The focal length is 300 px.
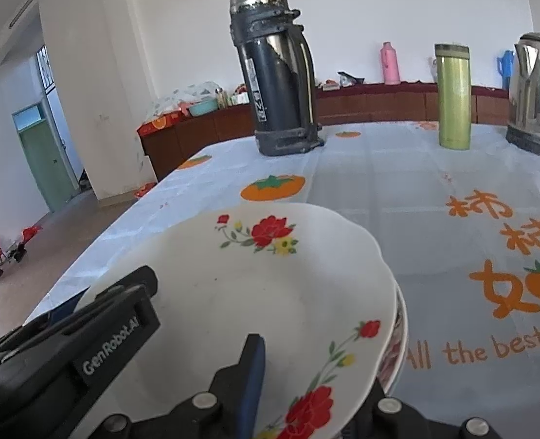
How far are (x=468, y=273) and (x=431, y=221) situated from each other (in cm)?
7.9

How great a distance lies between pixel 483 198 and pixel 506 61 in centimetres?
249.6

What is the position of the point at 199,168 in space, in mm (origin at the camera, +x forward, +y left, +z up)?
(607, 147, 110)

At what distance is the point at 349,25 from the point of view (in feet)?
6.519

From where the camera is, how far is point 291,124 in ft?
1.664

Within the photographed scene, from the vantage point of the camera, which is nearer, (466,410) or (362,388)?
(362,388)

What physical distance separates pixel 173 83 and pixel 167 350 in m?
3.024

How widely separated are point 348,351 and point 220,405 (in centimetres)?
4.7

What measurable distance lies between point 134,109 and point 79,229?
164.1 centimetres

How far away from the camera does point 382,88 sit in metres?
1.925

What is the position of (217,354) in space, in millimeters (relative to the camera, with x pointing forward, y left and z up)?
(135, 27, -65)

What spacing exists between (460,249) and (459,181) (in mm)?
153

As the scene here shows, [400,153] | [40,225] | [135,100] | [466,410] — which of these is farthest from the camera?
[40,225]

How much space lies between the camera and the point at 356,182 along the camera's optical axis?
1.194 ft

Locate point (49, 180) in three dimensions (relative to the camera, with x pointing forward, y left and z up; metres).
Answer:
(4.692, 4.330, 0.988)

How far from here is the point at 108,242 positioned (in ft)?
1.296

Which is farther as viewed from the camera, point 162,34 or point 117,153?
point 117,153

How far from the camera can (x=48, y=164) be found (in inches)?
184.29

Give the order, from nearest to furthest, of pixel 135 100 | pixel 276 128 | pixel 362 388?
pixel 362 388, pixel 276 128, pixel 135 100

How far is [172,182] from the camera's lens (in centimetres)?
57.0

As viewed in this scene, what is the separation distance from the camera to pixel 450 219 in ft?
0.820

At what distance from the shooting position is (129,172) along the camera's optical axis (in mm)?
3263

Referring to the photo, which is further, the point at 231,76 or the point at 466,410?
the point at 231,76
